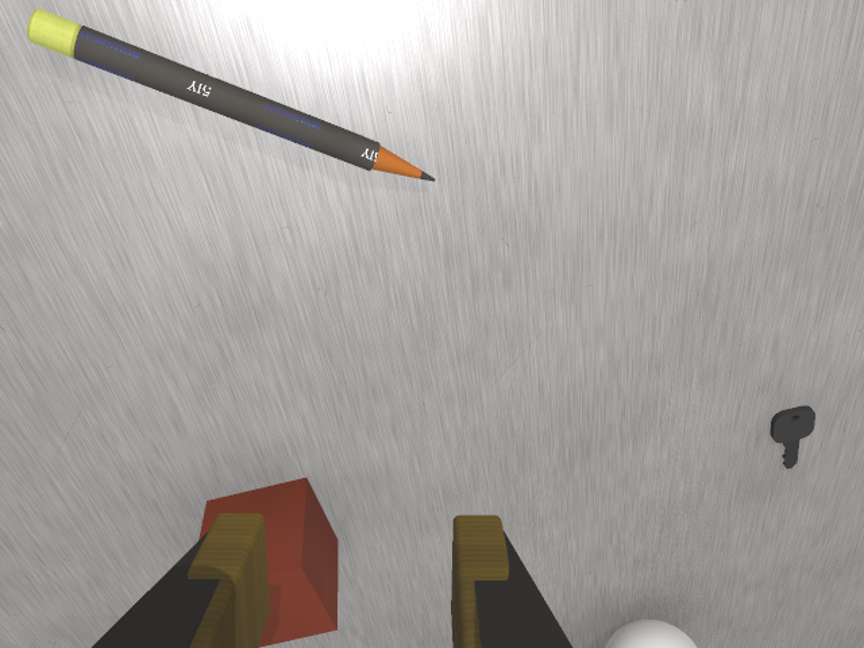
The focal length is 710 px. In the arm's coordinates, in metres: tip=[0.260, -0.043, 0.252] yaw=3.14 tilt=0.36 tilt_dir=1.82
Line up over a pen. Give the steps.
Pen: at (212, 93)
Spot straight below the gripper: (353, 163)
Error right in the image ≈ -0.042 m
Error up in the image ≈ 0.028 m
Image right, in the arm's axes = (cos(yaw), sin(yaw)) = (cos(3.14), sin(3.14)) = (-1.000, 0.002)
Image up, in the arm's axes = (-sin(yaw), cos(yaw)) = (-0.002, -1.000)
Move = error right × image right + error up × image up = -0.042 × (-1.000, 0.002) + 0.028 × (-0.002, -1.000) = (0.042, -0.028) m
Goal = tip + move = (0.260, -0.043) + (0.042, -0.028) = (0.302, -0.071) m
Length of the move = √(0.042² + (-0.028)²) = 0.050 m
Already lined up (within 0.02 m)? 0.050 ≥ 0.02, so no
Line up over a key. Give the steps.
Key: at (791, 431)
Spot straight below the gripper: (353, 163)
Error right in the image ≈ 0.204 m
Error up in the image ≈ -0.143 m
Image right, in the arm's axes = (cos(yaw), sin(yaw)) = (cos(3.14), sin(3.14)) = (-1.000, 0.002)
Image up, in the arm's axes = (-sin(yaw), cos(yaw)) = (-0.002, -1.000)
Move = error right × image right + error up × image up = 0.204 × (-1.000, 0.002) + (-0.143) × (-0.002, -1.000) = (-0.204, 0.143) m
Goal = tip + move = (0.260, -0.043) + (-0.204, 0.143) = (0.056, 0.100) m
Length of the move = √((-0.204)² + 0.143²) = 0.249 m
Already lined up (within 0.02 m)? 0.249 ≥ 0.02, so no
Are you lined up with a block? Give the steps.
Block: at (292, 558)
Spot straight below the gripper: (353, 163)
Error right in the image ≈ -0.035 m
Error up in the image ≈ -0.157 m
Image right, in the arm's axes = (cos(yaw), sin(yaw)) = (cos(3.14), sin(3.14)) = (-1.000, 0.002)
Image up, in the arm's axes = (-sin(yaw), cos(yaw)) = (-0.002, -1.000)
Move = error right × image right + error up × image up = -0.035 × (-1.000, 0.002) + (-0.157) × (-0.002, -1.000) = (0.035, 0.157) m
Goal = tip + move = (0.260, -0.043) + (0.035, 0.157) = (0.295, 0.114) m
Length of the move = √(0.035² + 0.157²) = 0.161 m
Lined up (within 0.02 m)? 0.161 ≥ 0.02, so no
